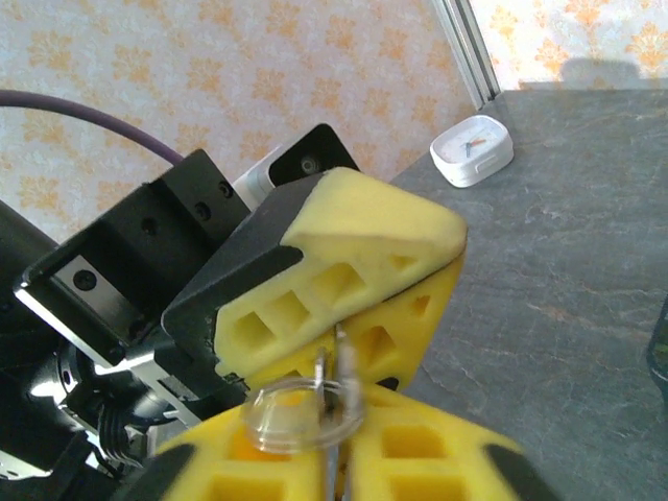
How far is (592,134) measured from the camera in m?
0.468

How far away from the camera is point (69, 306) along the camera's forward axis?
0.351ft

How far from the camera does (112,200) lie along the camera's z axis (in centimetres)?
59.7

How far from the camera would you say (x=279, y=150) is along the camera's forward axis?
178 mm

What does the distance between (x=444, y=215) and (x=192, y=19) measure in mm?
604

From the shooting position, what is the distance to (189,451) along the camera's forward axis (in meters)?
0.062

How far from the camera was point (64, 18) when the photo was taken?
512 millimetres

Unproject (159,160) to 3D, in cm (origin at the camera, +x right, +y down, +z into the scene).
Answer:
(-26.6, -12.9, 60.3)

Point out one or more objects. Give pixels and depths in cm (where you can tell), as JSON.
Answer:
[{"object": "clear ring", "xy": [297, 415]}, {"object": "padlock", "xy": [346, 374], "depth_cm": 8.4}]

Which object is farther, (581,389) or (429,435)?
(581,389)

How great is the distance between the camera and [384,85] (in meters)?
0.691

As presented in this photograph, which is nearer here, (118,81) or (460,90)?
(118,81)

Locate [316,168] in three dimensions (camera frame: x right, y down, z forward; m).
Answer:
(-0.010, -0.035, 0.181)

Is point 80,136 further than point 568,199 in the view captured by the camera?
Yes

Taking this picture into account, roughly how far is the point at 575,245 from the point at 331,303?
345mm

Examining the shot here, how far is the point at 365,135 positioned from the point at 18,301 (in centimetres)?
62.2

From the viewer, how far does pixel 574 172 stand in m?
0.435

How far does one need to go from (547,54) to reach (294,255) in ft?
2.205
